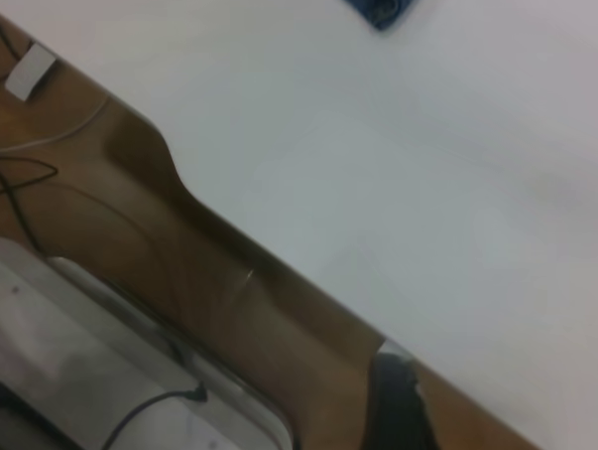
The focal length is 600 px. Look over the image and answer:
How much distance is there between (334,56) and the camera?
429 millimetres

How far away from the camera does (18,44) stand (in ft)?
4.572

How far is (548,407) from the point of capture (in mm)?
388

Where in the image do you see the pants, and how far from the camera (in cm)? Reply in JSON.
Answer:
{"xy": [379, 4], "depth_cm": 42.8}

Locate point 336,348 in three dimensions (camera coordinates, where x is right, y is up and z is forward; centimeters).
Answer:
(8.0, -26.3, 128.7)

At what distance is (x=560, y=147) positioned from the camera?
0.416m

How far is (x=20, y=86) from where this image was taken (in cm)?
137.6

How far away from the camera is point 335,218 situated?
411mm

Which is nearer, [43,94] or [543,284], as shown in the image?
[543,284]

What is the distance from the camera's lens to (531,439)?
1.264ft

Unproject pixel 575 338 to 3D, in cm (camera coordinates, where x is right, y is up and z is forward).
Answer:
(17.8, -7.3, 39.5)

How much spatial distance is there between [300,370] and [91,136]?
27.49 inches

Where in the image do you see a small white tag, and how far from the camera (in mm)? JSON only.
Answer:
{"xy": [31, 71], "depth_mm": 1379}

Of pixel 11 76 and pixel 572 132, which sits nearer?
pixel 572 132

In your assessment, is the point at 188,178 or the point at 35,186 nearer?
the point at 188,178

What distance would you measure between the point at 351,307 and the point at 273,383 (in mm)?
926

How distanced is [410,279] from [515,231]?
0.252 feet

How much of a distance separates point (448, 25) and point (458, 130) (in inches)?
3.02

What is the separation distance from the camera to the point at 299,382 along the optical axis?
4.194 feet
